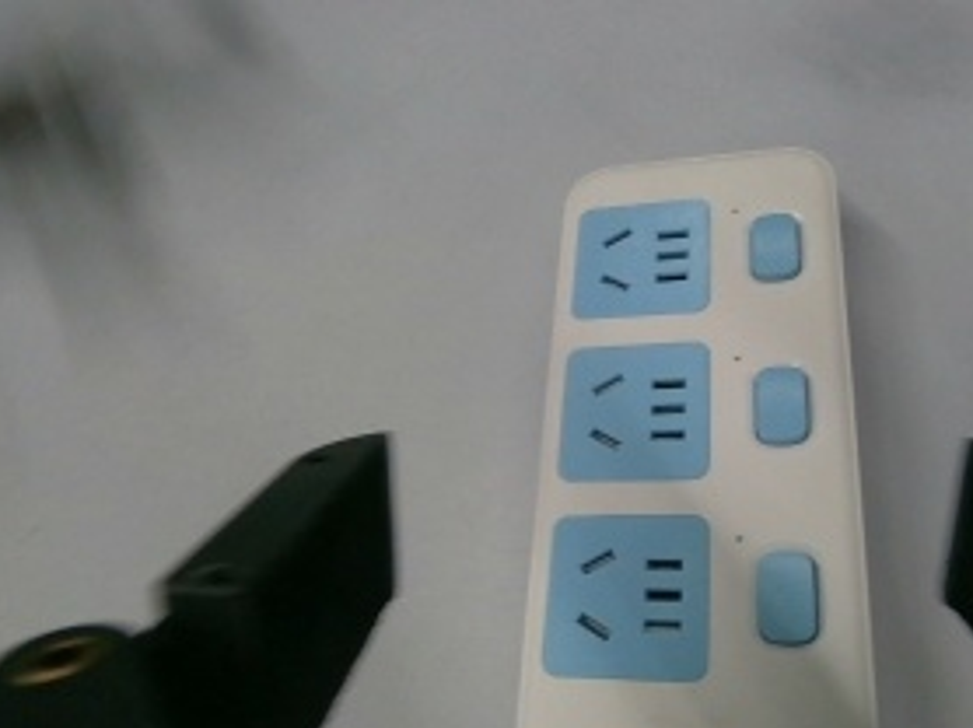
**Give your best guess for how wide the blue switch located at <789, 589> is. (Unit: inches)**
0.5 in.

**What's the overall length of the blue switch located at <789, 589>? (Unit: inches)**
0.7 in.

